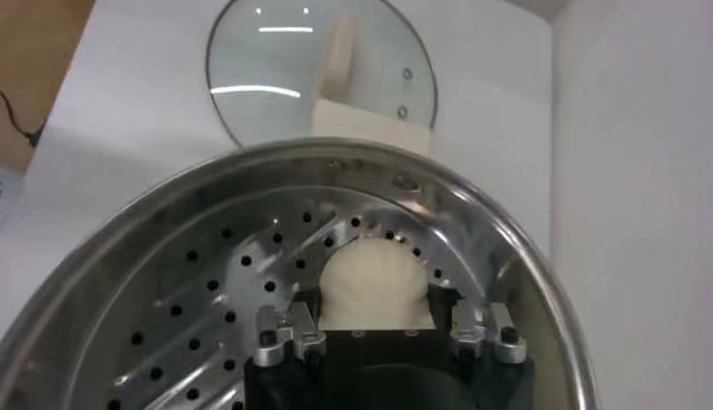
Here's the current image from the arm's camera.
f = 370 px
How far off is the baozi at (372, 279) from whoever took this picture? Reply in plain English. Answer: 21.7 centimeters from the camera.
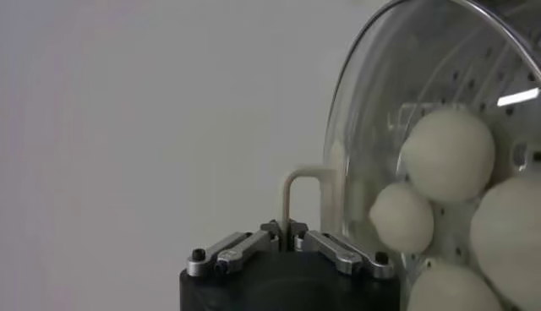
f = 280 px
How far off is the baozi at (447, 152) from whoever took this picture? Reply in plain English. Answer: 19.7 centimeters from the camera.
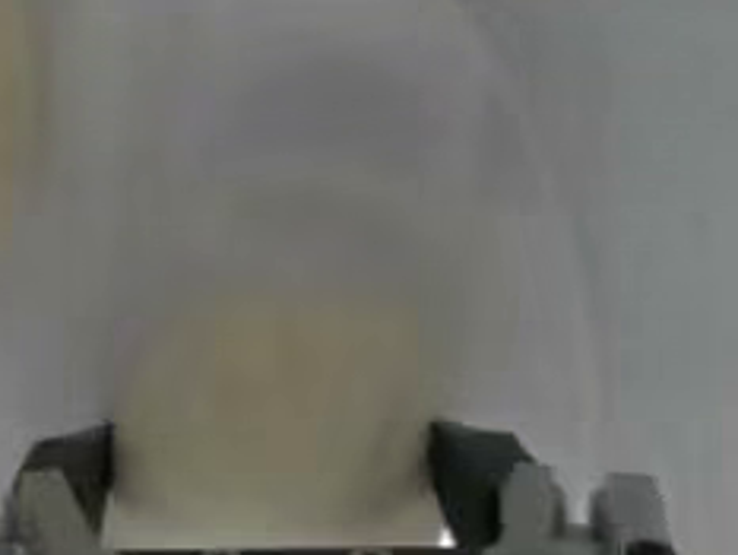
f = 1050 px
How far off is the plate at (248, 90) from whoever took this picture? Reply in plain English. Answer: 22.2 centimeters from the camera.
